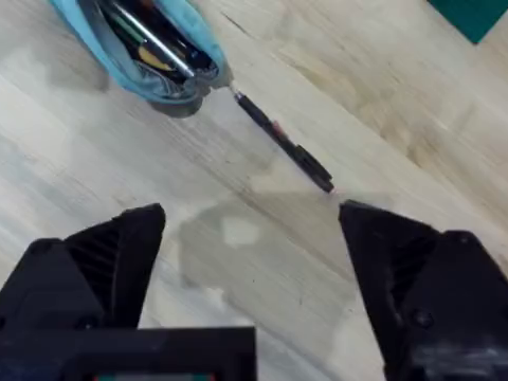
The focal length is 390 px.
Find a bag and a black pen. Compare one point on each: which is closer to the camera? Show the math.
Bag: pixel (134, 75), depth ≈ 30.7 cm
Black pen: pixel (306, 162), depth ≈ 38.2 cm
Depths: 30.7 < 38.2
Answer: bag
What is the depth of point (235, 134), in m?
0.38
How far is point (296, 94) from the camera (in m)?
0.39
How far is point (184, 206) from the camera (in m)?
0.38
